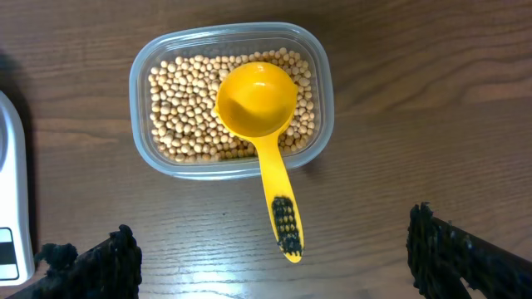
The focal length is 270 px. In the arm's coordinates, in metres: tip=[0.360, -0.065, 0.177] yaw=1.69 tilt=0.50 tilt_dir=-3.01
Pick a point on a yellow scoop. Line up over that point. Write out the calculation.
Yellow scoop: at (253, 99)
Where the gripper would land: (265, 204)
Gap right in the picture ~ -0.011 m
Gap up in the picture ~ 0.085 m
Picture right, in the arm's axes = (cos(yaw), sin(yaw)) = (cos(1.69), sin(1.69)) = (-0.119, 0.993)
Picture up, in the arm's axes = (-sin(yaw), cos(yaw)) = (-0.993, -0.119)
Move = gap right * picture right + gap up * picture up = -0.011 * (-0.119, 0.993) + 0.085 * (-0.993, -0.119) = (-0.083, -0.021) m
New position = tip + move = (0.360, -0.065) + (-0.083, -0.021) = (0.277, -0.086) m
Length of the move = sqrt((-0.083)**2 + (-0.021)**2) = 0.086 m
Lined up already (within 0.02 m)? 0.086 >= 0.02, so no
